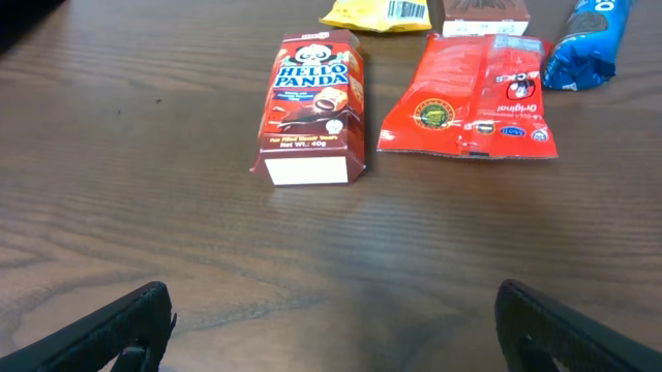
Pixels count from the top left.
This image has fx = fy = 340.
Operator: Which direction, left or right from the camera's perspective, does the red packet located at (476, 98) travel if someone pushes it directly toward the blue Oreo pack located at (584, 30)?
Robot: Right
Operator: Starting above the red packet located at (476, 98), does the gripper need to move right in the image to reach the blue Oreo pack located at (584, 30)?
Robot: Yes
